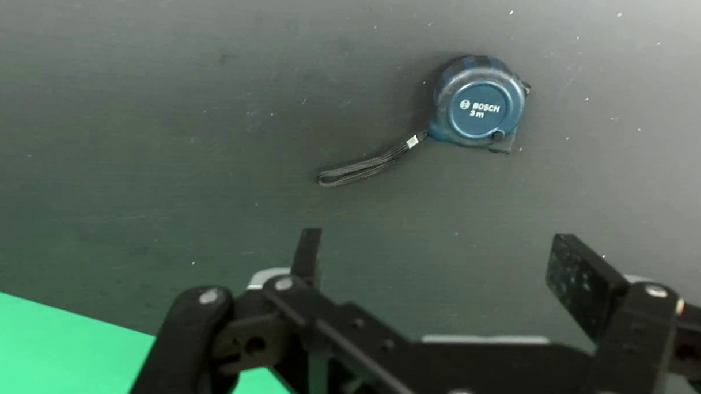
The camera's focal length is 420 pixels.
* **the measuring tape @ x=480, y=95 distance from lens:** 28cm
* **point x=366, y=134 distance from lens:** 34cm
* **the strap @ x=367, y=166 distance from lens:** 35cm
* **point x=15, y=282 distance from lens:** 46cm
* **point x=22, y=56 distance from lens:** 33cm
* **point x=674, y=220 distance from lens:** 35cm
